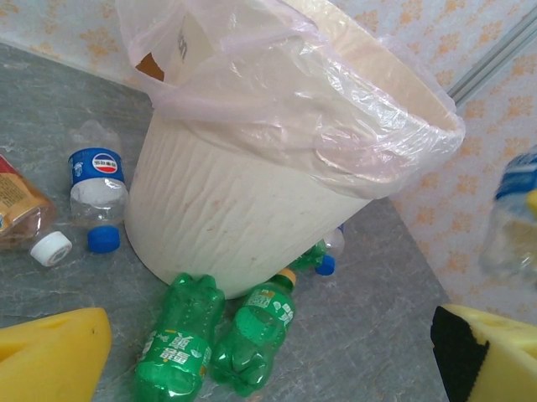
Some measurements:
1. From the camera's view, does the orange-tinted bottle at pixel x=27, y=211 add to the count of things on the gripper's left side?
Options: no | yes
yes
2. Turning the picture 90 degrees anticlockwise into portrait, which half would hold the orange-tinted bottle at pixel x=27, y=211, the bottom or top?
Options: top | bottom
bottom
